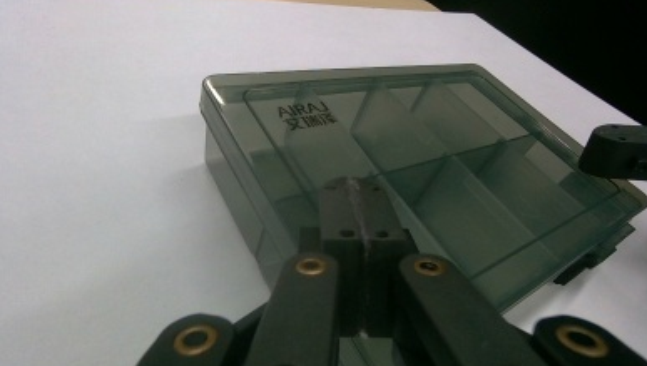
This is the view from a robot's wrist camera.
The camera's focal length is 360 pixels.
How far from the camera would you say the box at [428, 166] is (m)?
0.17
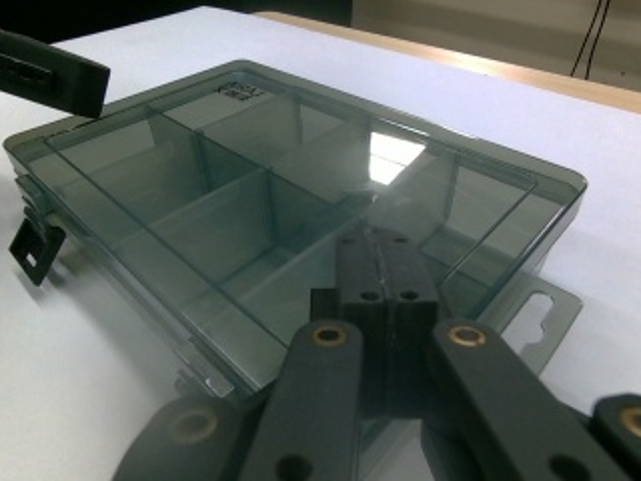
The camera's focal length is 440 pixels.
How far from the camera would you say the surface at [521, 299] is (m)?
0.12
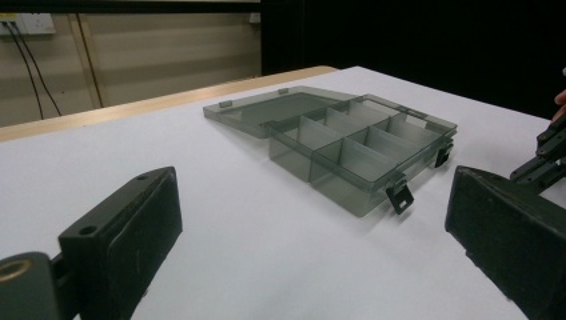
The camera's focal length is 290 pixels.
How far from the camera would you say the surface at [443, 83] is (m)?
1.03
